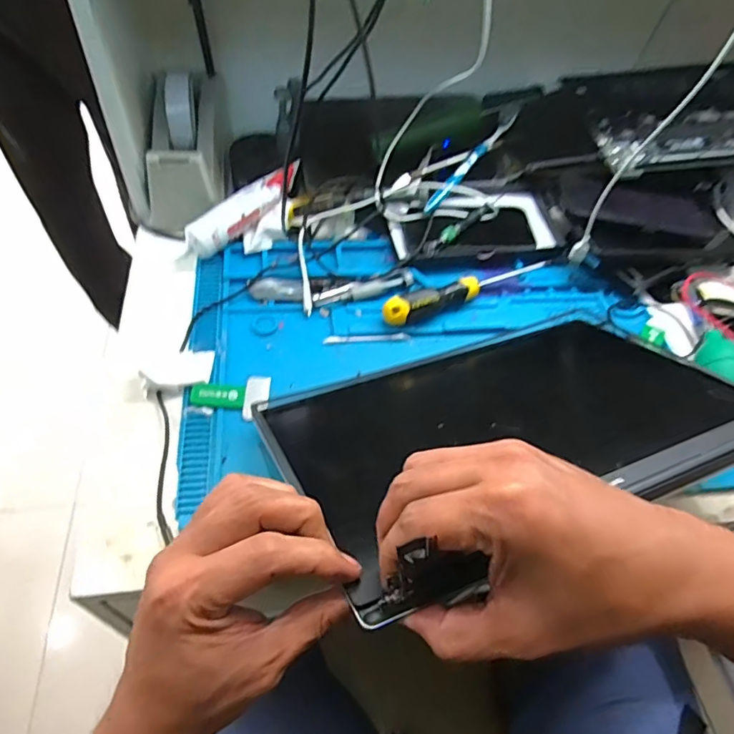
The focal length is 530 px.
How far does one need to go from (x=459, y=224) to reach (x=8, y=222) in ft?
7.094

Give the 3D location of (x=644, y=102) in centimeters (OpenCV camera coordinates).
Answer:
(35.5, -33.9, 68.2)

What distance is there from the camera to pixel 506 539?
21.4cm

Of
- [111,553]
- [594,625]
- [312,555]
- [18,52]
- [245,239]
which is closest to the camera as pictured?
[594,625]

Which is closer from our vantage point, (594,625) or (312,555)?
(594,625)

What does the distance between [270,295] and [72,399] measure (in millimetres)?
1157

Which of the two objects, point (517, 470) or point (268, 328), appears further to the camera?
point (268, 328)

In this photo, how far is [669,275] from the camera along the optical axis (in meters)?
0.608

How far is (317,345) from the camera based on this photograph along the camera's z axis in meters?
0.516

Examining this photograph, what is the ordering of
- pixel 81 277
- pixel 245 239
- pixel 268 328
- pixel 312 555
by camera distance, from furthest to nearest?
pixel 81 277 → pixel 245 239 → pixel 268 328 → pixel 312 555

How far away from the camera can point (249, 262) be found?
0.573 meters

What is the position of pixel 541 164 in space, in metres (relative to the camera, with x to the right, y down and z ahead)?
(0.208, -0.243, 0.637)

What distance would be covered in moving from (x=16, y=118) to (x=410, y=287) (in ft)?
2.877

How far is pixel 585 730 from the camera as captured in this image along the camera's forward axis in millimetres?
489

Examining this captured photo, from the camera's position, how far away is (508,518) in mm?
213

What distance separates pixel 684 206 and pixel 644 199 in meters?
0.046

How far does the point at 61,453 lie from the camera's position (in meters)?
1.369

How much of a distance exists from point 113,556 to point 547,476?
1.043 feet

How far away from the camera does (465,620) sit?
0.241 meters

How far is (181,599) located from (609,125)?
2.283 ft

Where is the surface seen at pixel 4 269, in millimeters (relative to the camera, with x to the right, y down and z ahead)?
(-1195, -322, 1756)

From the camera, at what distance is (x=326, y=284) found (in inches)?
22.08

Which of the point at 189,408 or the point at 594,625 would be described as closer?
the point at 594,625
